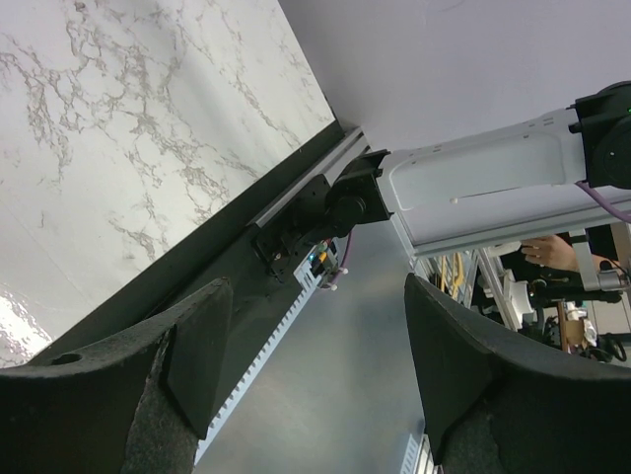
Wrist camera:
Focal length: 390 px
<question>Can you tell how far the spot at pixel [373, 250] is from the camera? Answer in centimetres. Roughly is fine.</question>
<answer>70 centimetres</answer>
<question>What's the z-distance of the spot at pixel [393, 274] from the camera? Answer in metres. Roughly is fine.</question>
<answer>0.74 metres</answer>
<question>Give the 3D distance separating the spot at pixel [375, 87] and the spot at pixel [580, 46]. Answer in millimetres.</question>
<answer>315 millimetres</answer>
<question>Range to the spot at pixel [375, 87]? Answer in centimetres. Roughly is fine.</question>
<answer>70 centimetres</answer>
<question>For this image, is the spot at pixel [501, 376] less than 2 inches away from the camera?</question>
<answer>No</answer>
